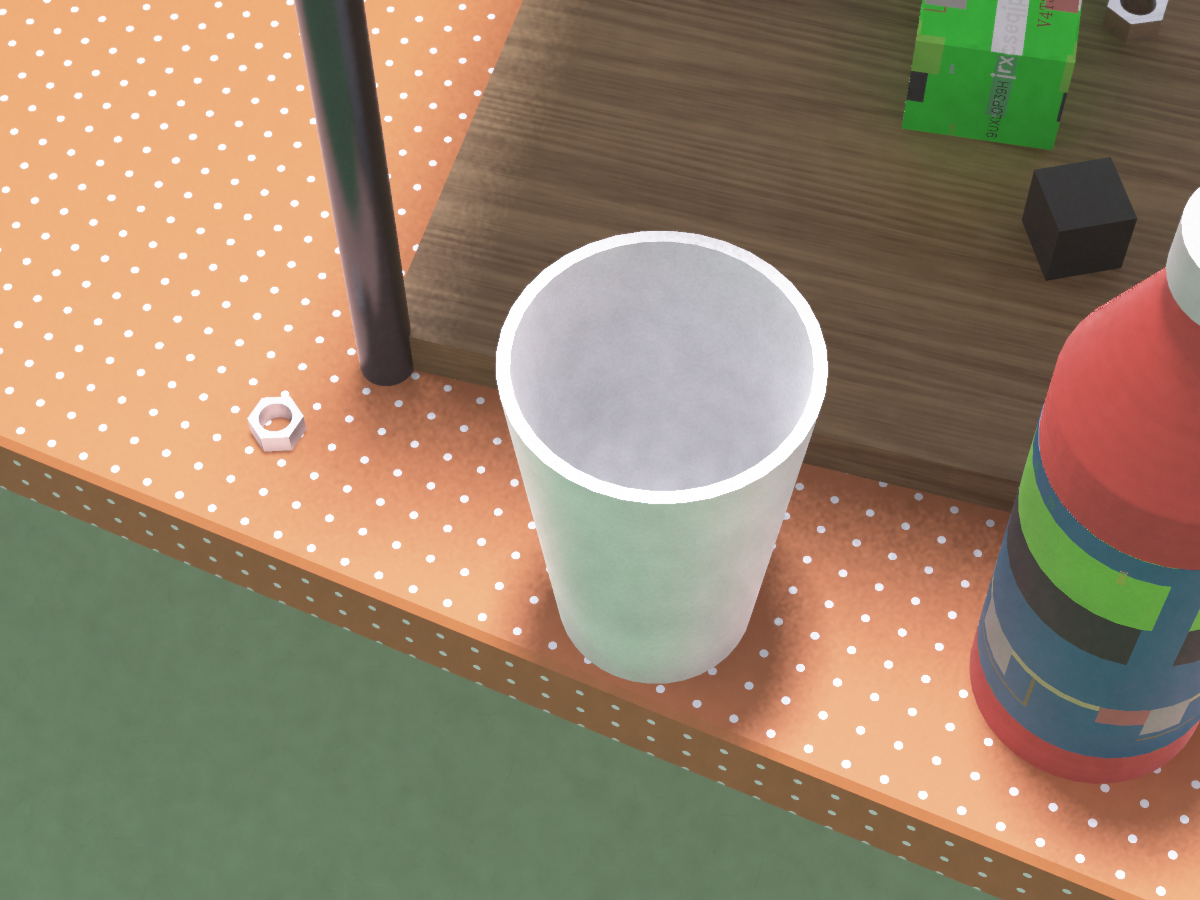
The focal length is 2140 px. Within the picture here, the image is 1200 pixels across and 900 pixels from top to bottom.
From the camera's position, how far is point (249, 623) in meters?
1.551

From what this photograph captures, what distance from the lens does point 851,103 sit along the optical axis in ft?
2.010

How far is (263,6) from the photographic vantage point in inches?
25.82

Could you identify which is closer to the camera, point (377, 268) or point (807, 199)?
point (377, 268)

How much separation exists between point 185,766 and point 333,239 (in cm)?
95.2

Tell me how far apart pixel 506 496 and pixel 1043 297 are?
0.154 meters

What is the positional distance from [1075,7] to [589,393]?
0.606ft

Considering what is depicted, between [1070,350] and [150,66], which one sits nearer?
[1070,350]

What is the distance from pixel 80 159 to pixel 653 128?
0.167 m

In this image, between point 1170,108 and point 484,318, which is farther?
point 1170,108

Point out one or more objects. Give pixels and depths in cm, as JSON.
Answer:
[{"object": "cup", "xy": [659, 412], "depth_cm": 52.1}]

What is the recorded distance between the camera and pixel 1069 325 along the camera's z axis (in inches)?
22.45

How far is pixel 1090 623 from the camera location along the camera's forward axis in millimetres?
456

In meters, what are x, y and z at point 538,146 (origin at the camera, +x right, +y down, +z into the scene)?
(-0.017, -0.086, 0.605)

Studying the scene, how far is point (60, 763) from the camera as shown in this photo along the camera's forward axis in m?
1.493

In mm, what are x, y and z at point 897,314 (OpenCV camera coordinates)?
(79, -36, 573)

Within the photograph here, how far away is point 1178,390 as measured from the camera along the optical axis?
400 millimetres

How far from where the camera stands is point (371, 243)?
0.528 metres
